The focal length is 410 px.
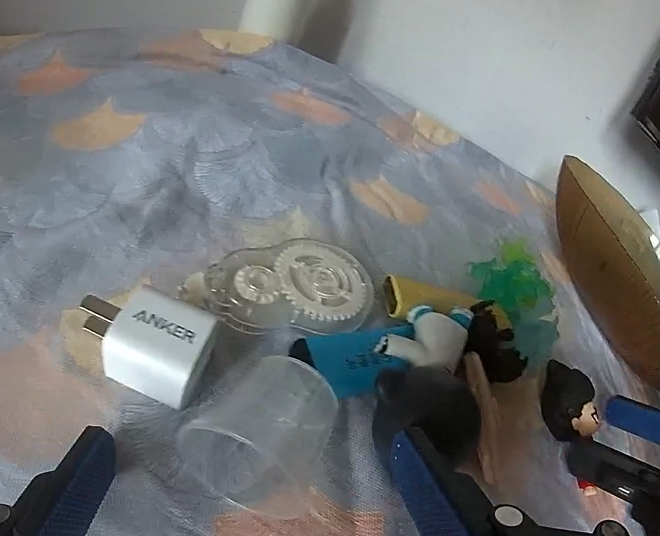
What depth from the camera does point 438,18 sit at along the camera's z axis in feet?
1.103

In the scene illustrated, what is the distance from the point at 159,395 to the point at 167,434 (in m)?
0.013

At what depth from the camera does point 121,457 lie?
101 mm

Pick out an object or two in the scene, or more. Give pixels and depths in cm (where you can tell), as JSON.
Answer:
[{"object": "clear plastic cup", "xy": [259, 425]}, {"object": "white Anker charger", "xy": [160, 354], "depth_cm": 10.4}, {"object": "clear gear case", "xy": [294, 291]}]

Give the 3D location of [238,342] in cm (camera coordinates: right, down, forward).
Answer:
(-3.4, 2.8, 14.7)

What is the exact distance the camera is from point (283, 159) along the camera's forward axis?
22.8cm

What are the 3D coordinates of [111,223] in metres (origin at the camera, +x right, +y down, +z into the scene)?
(-0.094, -0.022, 0.159)

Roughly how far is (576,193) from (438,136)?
0.455ft

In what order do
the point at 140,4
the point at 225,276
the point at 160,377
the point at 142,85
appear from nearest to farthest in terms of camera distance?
1. the point at 160,377
2. the point at 225,276
3. the point at 142,85
4. the point at 140,4

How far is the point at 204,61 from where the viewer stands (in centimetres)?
25.7

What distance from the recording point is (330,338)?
0.151m

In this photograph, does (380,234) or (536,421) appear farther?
(380,234)

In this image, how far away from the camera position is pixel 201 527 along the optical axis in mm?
98

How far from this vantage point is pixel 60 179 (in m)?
0.165

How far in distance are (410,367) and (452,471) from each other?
0.053 m

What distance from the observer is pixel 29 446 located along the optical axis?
0.292 ft

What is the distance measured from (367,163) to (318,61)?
0.091 m

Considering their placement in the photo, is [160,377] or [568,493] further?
[568,493]
